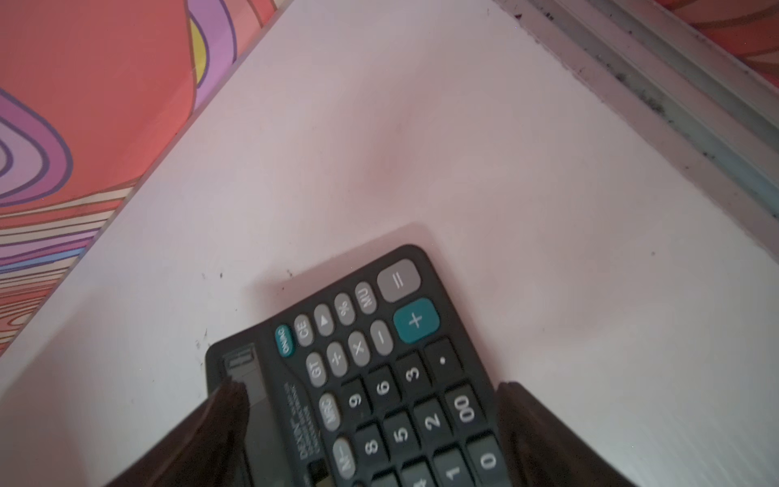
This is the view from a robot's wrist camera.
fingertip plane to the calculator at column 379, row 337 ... 51 millimetres
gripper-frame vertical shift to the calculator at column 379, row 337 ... 23 millimetres down
